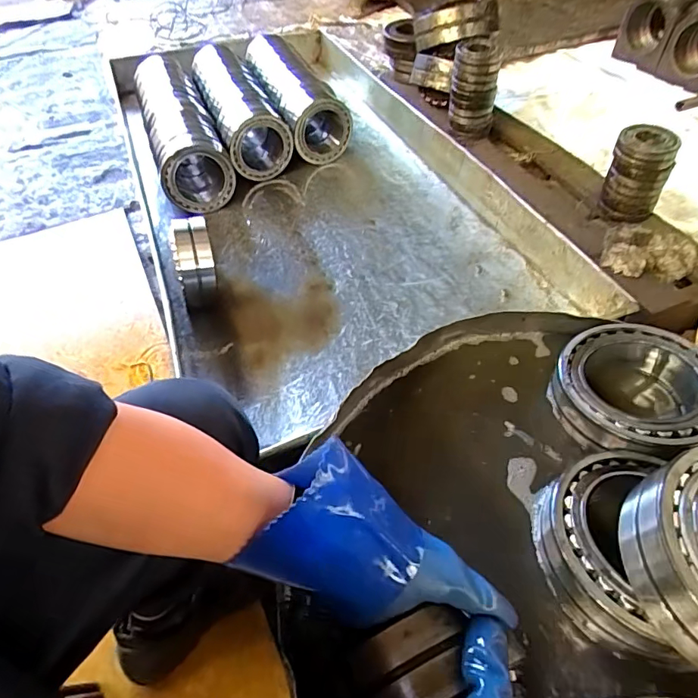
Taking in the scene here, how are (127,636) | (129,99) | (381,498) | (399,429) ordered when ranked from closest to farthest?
(381,498), (399,429), (127,636), (129,99)

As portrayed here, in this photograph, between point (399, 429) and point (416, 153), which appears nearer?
point (399, 429)

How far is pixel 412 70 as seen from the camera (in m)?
1.256

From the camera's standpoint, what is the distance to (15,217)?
4.178 ft

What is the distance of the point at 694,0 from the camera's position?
148.9cm

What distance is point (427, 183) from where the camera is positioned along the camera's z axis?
43.99 inches

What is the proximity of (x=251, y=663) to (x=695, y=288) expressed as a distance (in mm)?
1022

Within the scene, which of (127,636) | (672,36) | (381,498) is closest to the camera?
(381,498)

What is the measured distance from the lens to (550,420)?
52.4 centimetres

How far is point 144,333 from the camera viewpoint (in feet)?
3.370

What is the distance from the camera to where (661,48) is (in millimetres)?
1675

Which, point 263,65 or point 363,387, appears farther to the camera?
point 263,65

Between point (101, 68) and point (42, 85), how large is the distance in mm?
215

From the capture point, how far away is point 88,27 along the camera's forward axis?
188.1 centimetres

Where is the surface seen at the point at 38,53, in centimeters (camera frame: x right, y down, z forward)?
(-119.3, -113.5, 182.1)

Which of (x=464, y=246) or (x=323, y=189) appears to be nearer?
(x=464, y=246)

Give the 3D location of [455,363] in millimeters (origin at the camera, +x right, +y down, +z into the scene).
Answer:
(129, 18, 575)

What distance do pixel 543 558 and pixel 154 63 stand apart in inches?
54.46

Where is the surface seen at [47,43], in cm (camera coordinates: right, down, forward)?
(-116.6, -118.1, 183.3)

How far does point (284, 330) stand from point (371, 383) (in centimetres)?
38.4

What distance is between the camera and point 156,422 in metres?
0.334

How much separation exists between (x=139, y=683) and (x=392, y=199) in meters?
0.992

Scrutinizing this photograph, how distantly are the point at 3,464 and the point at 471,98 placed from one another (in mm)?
1241
